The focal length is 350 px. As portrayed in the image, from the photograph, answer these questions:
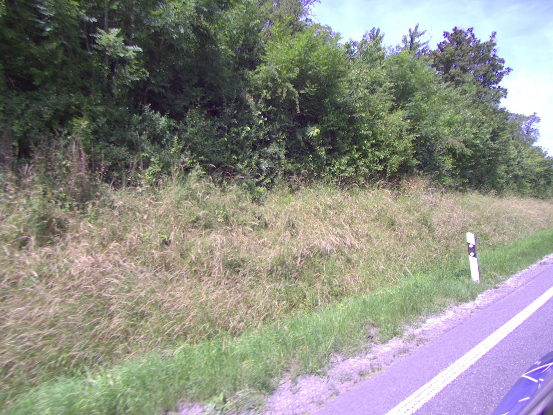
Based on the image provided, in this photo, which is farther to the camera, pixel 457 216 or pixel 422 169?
pixel 422 169

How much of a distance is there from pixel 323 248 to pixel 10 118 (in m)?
5.87

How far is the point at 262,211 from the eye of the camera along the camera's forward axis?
7.44 metres

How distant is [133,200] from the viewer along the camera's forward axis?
5927 millimetres

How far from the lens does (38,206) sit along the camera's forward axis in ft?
14.4

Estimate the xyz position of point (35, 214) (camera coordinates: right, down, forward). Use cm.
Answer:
(-323, 9, 446)

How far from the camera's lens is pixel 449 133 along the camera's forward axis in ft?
60.1

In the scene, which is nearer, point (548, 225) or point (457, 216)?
point (457, 216)

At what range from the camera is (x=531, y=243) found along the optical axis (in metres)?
12.9

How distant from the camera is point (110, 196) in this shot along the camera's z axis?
5483mm

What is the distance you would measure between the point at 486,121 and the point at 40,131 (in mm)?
24310

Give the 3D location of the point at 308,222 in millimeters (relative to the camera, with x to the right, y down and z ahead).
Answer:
(733, 332, 8211)

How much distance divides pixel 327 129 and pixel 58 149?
7.60m

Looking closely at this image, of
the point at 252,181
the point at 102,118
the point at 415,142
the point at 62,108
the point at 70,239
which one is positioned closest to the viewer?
the point at 70,239

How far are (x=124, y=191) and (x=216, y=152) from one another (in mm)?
2779

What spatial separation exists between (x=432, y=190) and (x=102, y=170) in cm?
1389

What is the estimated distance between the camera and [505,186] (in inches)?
1086

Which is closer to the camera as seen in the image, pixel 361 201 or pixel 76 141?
pixel 76 141

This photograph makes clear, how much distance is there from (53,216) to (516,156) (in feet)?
101

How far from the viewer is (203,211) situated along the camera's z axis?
649 centimetres

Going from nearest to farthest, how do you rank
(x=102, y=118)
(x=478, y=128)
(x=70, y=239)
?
(x=70, y=239), (x=102, y=118), (x=478, y=128)

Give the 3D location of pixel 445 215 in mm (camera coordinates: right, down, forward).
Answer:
(6200, 293, 13407)

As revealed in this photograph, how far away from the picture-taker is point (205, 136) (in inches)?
322
